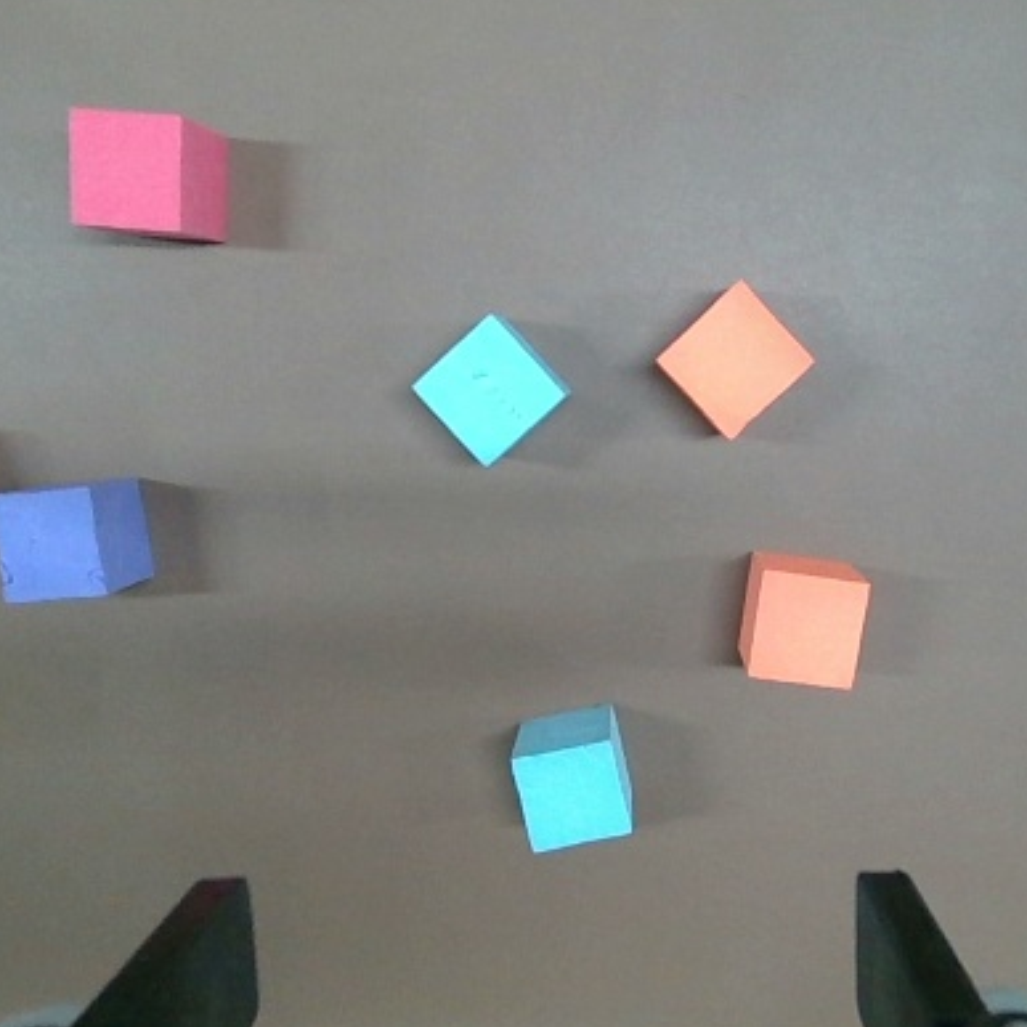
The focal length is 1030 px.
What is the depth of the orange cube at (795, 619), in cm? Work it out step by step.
Real size ≈ 6.5 cm
Endpoints: (743, 611), (861, 629)
Size in pixels = √((861 - 743)² + (629 - 611)²) = 119 px
Distance = focal length × real size / size in pixels = 1030 × 6.5 / 119 = 56.3 cm
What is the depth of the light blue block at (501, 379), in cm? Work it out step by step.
Real size ≈ 6.0 cm
Endpoints: (449, 427), (532, 351)
Size in pixels = √((532 - 449)² + (427 - 351)²) = 113 px
Distance = focal length × real size / size in pixels = 1030 × 6.0 / 113 = 54.7 cm
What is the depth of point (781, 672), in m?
0.571
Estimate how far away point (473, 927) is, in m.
0.662
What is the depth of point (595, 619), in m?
0.629
